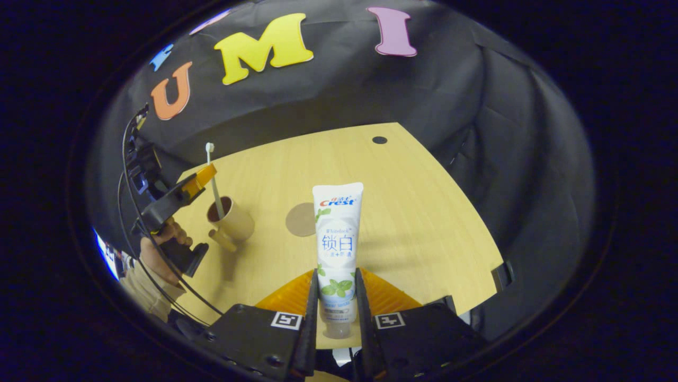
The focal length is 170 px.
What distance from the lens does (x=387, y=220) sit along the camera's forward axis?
34.8cm

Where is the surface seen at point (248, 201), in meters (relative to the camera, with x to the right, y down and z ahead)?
(-0.259, 0.019, 0.431)

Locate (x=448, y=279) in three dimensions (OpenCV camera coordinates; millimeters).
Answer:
(205, 180, 237)

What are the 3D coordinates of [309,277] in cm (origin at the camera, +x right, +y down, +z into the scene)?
(-2.5, 7.6, 12.4)

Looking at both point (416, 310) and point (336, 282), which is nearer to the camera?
point (416, 310)

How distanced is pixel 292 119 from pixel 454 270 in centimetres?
72.0

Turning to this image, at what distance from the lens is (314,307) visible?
0.085 meters

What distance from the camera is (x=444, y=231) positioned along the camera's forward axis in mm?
309

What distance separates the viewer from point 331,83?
1.537 ft

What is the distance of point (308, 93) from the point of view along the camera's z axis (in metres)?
0.495

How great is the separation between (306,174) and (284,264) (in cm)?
28.3

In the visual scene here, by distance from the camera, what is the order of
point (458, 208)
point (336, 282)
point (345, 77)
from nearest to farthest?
point (336, 282), point (458, 208), point (345, 77)

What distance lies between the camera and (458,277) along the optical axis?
234 mm

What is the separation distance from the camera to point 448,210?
339 mm

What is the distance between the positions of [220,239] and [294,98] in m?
0.554

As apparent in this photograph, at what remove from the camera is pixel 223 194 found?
18.22 inches

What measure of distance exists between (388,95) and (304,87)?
1.014 feet

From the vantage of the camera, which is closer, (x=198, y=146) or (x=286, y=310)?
(x=286, y=310)

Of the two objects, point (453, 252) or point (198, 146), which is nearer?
point (453, 252)

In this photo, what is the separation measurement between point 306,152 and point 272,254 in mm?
385

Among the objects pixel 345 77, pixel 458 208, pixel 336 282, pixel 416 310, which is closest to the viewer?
pixel 416 310

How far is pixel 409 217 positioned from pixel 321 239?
0.902 ft

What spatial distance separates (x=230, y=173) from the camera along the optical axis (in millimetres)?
534
